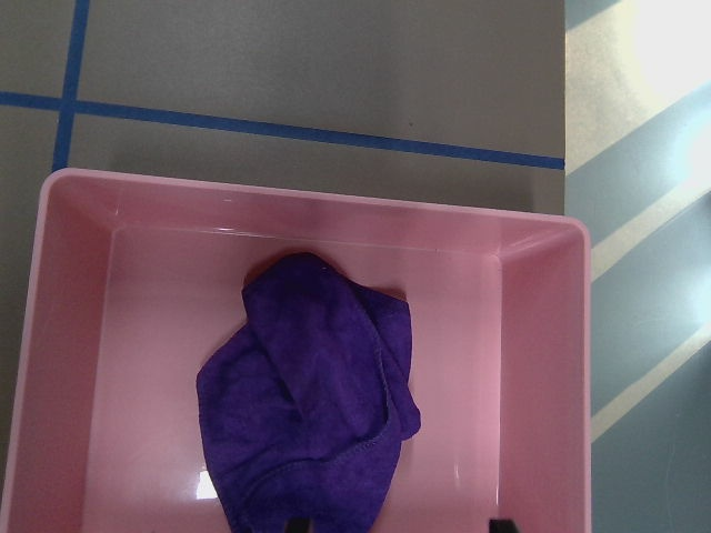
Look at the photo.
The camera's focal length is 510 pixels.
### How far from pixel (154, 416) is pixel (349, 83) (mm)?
roughly 292 mm

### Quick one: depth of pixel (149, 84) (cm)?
It's about 38.7 cm away.

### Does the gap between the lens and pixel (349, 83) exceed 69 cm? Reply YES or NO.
NO

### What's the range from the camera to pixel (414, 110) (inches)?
Pixel (414, 110) sits about 16.7 in away.

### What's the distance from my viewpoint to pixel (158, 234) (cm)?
37.0 cm from the camera.

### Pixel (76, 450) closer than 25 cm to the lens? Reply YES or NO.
NO

